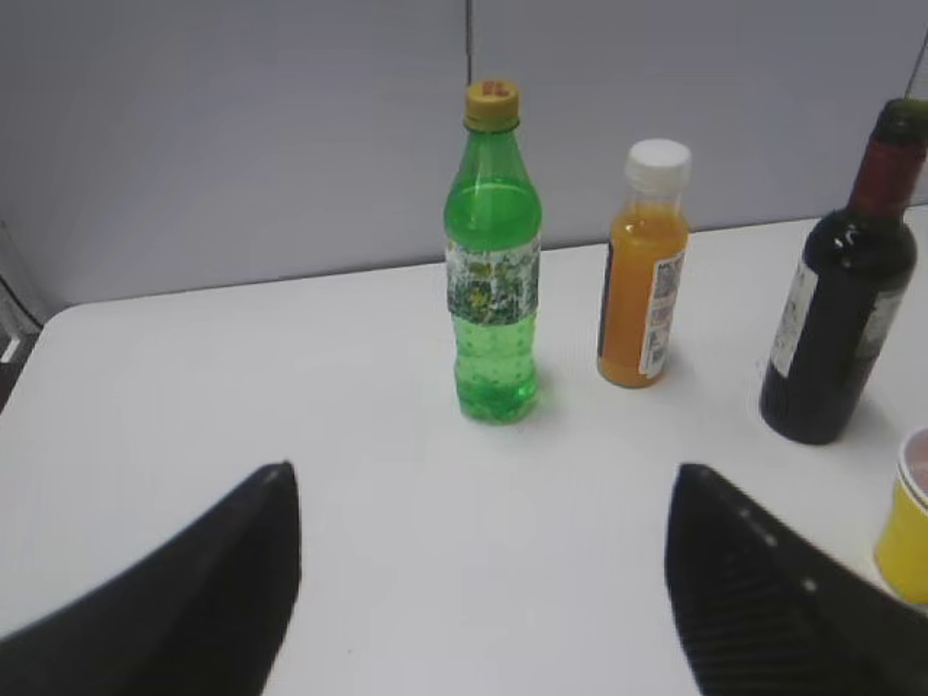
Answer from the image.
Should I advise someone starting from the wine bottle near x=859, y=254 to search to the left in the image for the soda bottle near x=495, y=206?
yes
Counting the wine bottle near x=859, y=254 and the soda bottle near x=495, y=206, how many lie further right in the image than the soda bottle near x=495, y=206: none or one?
one
